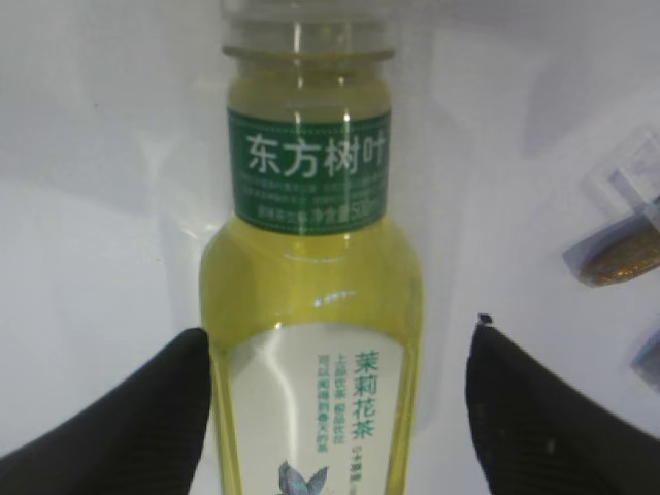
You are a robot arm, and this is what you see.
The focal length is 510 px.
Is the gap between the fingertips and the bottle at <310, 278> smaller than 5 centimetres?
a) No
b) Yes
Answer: b
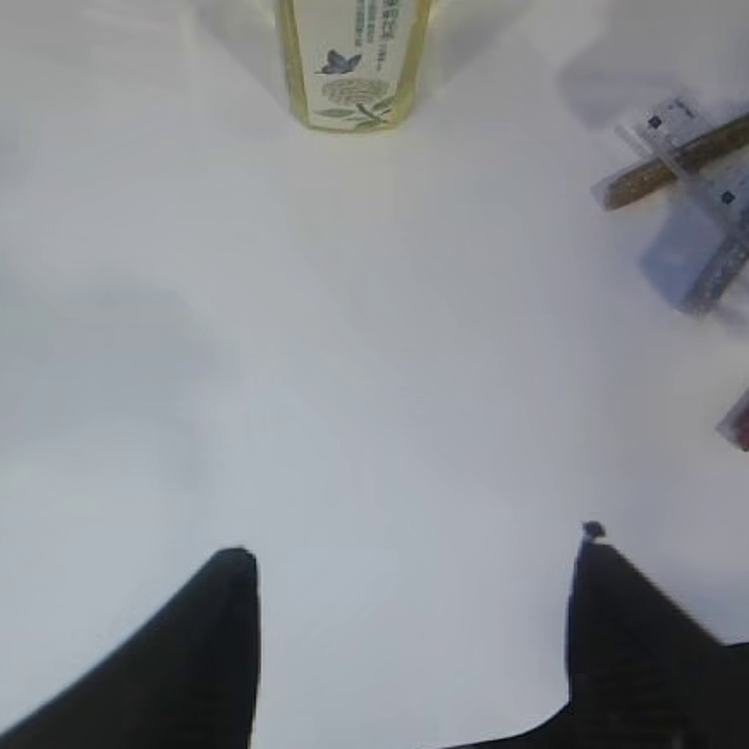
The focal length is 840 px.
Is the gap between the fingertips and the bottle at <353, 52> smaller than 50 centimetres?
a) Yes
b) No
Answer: a
